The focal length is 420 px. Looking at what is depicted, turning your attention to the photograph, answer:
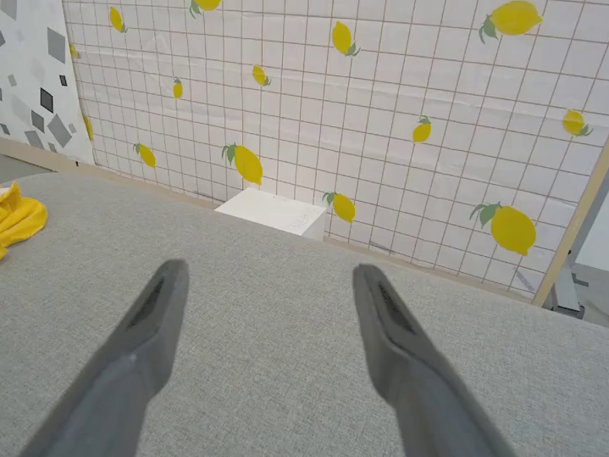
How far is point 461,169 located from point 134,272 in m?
0.675

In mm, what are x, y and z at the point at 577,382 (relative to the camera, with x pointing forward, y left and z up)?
(306, -188, -107)

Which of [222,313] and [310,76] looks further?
[310,76]

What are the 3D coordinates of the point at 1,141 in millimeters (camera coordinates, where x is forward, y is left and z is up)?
(1458, 1149, 334)

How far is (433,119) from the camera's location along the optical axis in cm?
81.8

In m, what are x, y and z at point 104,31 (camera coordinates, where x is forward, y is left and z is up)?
(1.029, 0.515, 0.511)

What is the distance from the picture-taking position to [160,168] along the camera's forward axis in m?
1.166

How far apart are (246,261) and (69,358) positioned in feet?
0.568

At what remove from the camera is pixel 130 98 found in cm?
109.7

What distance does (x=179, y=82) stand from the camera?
100.9 cm

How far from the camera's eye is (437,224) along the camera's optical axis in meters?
0.907

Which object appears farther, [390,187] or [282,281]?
[390,187]

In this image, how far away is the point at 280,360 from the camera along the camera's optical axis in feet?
0.944

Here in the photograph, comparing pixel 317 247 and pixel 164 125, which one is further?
pixel 164 125

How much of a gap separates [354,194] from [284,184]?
0.174 m

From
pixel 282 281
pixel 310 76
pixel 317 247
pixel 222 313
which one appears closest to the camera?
pixel 222 313

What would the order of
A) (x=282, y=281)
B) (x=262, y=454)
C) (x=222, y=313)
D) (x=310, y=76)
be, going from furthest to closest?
(x=310, y=76), (x=282, y=281), (x=222, y=313), (x=262, y=454)

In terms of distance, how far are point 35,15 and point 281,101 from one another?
80.0 centimetres

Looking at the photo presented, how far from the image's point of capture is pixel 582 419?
276mm

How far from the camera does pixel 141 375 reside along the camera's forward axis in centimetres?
7.6

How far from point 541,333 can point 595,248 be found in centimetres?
76.7

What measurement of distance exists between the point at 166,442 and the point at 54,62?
1283mm

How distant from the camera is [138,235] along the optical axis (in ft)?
1.367
